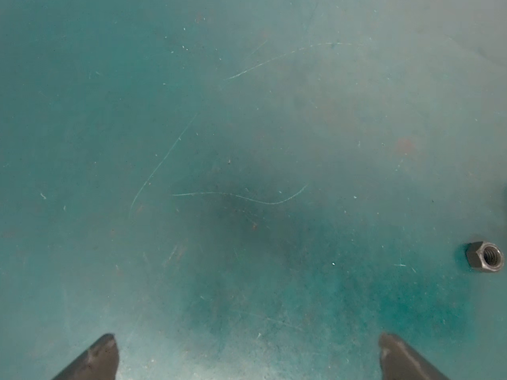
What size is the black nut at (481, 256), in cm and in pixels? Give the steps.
True size ≈ 2.8 cm
Opposite edges: (466, 256), (503, 256)
Size in the image = 503 − 466 = 37 px
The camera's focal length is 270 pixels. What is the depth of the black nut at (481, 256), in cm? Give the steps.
Distance from the camera = focal length × true size ÷ size in the image = 270 × 2.8 ÷ 37 = 20.4 cm
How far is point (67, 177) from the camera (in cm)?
20.1
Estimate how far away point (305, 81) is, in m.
0.242
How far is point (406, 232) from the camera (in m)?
0.215
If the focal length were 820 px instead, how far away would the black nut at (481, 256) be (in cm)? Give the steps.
Distance from the camera = focal length × true size ÷ size in the image = 820 × 2.8 ÷ 37 = 62.1 cm
